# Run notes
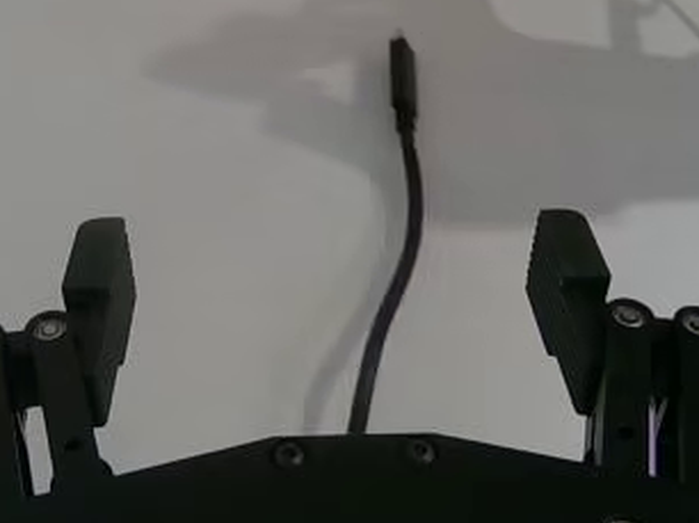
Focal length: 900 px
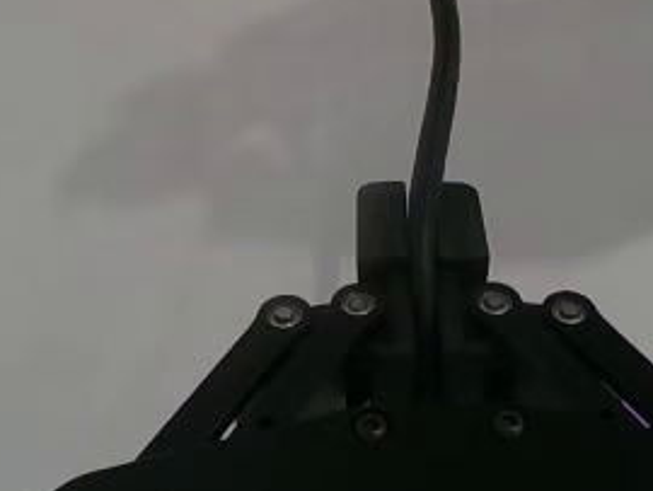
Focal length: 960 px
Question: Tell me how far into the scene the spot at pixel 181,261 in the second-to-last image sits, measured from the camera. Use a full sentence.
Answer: The spot at pixel 181,261 in the second-to-last image lies at roughly 31.5 centimeters from the camera.

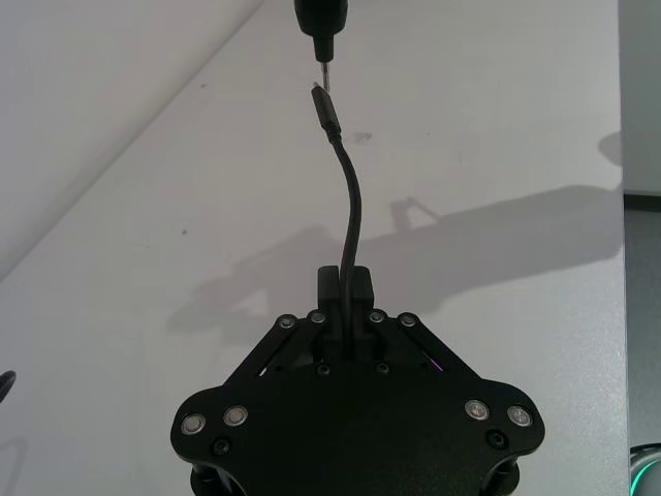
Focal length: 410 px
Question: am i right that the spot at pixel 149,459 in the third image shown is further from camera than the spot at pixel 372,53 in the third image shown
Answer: no

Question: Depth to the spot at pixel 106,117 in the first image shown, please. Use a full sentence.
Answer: In camera coordinates, the spot at pixel 106,117 in the first image shown has a depth of 34.9 centimeters.

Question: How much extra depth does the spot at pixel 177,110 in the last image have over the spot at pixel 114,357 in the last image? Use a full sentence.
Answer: Taking the spot at pixel 114,357 in the last image as the reference, the spot at pixel 177,110 in the last image is farther away by 22.3 centimeters.

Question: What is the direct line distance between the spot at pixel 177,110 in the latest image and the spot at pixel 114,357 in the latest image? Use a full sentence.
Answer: The actual distance between the spot at pixel 177,110 in the latest image and the spot at pixel 114,357 in the latest image is close to 35.5 centimeters.

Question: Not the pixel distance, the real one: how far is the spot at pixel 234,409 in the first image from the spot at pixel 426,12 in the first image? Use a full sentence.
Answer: The spot at pixel 234,409 in the first image and the spot at pixel 426,12 in the first image sit about 19.5 centimeters from each other.

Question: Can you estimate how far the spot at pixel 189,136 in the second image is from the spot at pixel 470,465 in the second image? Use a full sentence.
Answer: Going straight from the spot at pixel 470,465 in the second image to the spot at pixel 189,136 in the second image covers 17.5 centimeters.

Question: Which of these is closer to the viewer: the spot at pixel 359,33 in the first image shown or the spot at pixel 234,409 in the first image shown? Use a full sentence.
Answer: Weighing the spot at pixel 359,33 in the first image shown against the spot at pixel 234,409 in the first image shown for camera distance, the nearer is the spot at pixel 234,409 in the first image shown.

